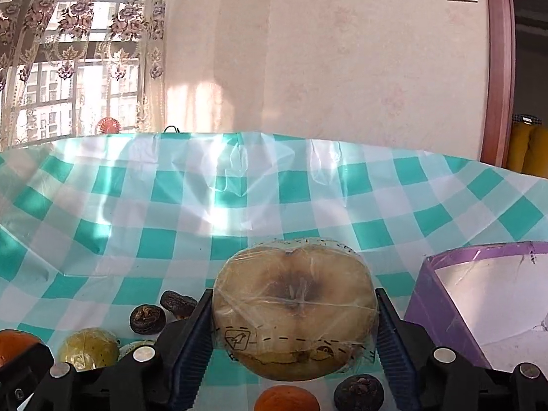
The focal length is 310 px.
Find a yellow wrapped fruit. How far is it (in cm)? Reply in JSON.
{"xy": [88, 348], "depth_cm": 20.3}
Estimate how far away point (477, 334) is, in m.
0.263
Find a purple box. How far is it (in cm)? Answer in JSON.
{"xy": [481, 282], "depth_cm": 24.5}
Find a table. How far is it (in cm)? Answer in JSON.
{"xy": [46, 238], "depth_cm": 32.0}
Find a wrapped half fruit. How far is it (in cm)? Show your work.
Pixel: (295, 287)
Opposite edges: (213, 316), (377, 304)
Size in pixels = sqrt((377 - 213)^2 + (316 - 304)^2) = 164 px
True size ≈ 5.7 cm
Distance = focal length * true size / size in pixels = 310 * 5.7 / 164 = 10.8 cm
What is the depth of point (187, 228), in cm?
46.6
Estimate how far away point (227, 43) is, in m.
0.884
